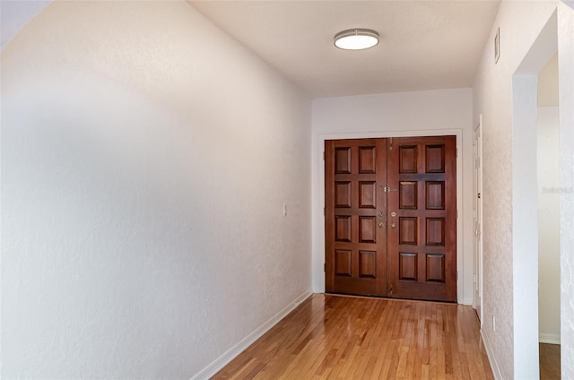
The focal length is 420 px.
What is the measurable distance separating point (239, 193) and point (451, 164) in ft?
9.22

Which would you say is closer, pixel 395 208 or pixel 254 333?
pixel 254 333

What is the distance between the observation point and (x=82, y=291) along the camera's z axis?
6.22 feet

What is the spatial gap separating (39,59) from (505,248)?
262 centimetres

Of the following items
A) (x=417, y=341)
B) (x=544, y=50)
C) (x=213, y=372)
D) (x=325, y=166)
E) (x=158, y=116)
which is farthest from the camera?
(x=325, y=166)

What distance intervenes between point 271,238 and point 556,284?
2579 millimetres

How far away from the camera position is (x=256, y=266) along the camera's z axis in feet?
12.3

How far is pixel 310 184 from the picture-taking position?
5.43m

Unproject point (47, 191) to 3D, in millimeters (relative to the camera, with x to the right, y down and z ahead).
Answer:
(-995, 6, 1728)

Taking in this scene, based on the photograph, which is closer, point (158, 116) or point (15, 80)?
point (15, 80)

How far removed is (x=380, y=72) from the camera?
13.9ft

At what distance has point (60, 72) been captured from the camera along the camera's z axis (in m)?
1.79

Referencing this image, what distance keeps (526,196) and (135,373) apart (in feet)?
7.55

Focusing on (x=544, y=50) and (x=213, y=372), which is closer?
(x=544, y=50)

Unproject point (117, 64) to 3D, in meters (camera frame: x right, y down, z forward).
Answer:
(-0.87, -0.64, 2.12)

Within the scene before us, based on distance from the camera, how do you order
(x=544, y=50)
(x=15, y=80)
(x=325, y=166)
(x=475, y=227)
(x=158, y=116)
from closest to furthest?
1. (x=15, y=80)
2. (x=544, y=50)
3. (x=158, y=116)
4. (x=475, y=227)
5. (x=325, y=166)

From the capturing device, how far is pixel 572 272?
51.5 inches

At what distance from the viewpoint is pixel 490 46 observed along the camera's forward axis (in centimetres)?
325

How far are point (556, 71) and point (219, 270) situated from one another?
2.99 m

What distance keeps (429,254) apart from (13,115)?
4.57m

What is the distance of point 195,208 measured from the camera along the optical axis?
2822 millimetres

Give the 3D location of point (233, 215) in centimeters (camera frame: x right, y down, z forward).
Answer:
(-43, 20, 334)

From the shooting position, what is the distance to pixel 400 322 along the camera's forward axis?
13.8ft
